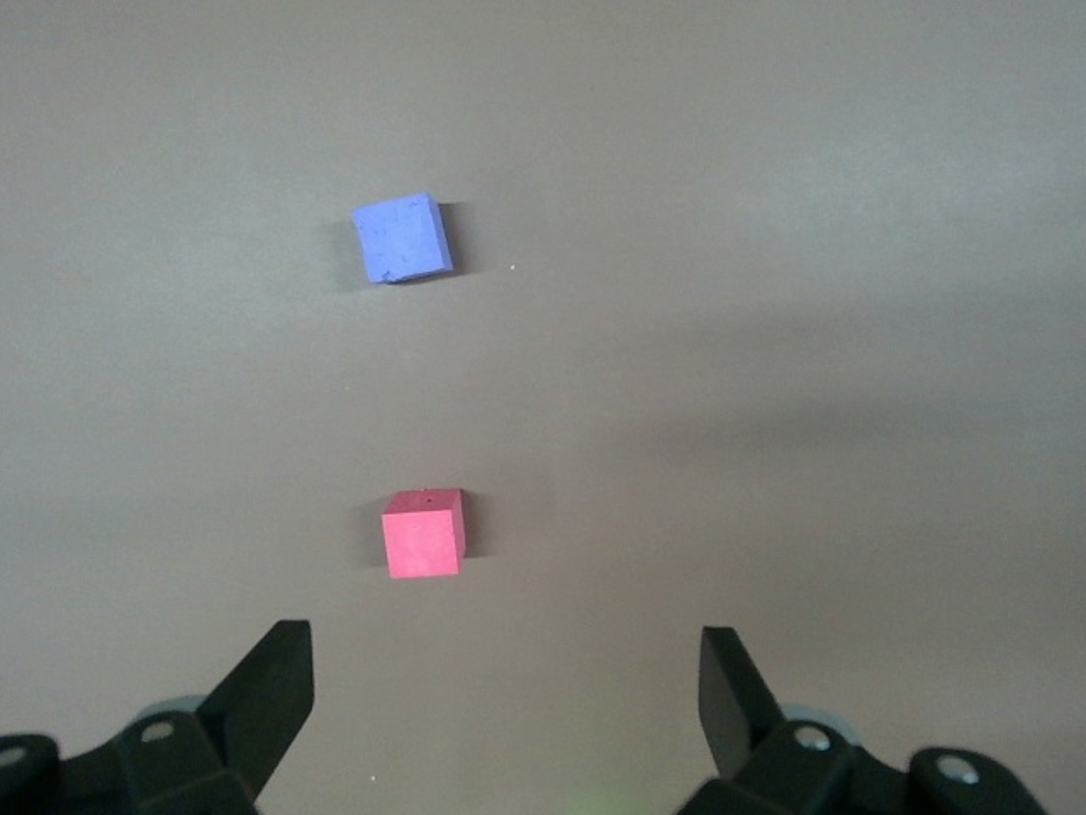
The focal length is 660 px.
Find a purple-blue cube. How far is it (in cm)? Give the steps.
Pixel: (404, 236)
Edges: (362, 248), (445, 230)
Size in the image = √((445 − 362)² + (248 − 230)²) = 85 px
Actual size ≈ 6.7 cm
Depth = focal length × actual size ÷ size in the image = 660 × 6.7 ÷ 85 = 52.0 cm
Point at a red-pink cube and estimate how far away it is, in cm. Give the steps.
Pixel: (421, 535)
Edges: (425, 489), (431, 575)
Size in the image = √((431 − 425)² + (575 − 489)²) = 86 px
Actual size ≈ 7.8 cm
Depth = focal length × actual size ÷ size in the image = 660 × 7.8 ÷ 86 = 59.9 cm
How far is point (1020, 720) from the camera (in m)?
0.669
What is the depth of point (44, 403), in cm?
59.0
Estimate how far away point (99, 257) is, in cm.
56.8
